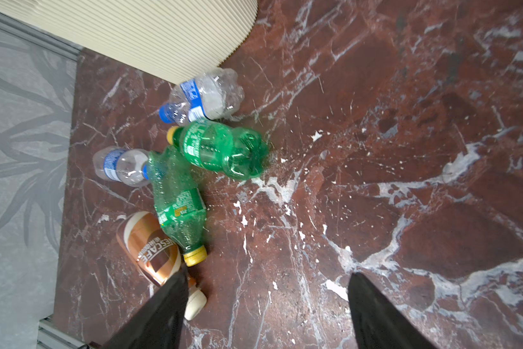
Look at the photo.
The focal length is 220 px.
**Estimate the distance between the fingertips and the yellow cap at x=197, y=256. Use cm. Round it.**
24 cm.

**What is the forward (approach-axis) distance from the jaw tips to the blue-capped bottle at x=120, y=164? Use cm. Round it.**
26 cm.

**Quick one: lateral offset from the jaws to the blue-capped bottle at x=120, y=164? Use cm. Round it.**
24 cm to the left.

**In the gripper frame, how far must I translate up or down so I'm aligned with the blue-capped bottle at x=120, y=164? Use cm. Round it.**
8 cm down.

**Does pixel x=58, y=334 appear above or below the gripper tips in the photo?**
Below.

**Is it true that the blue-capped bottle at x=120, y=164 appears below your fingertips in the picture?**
No.

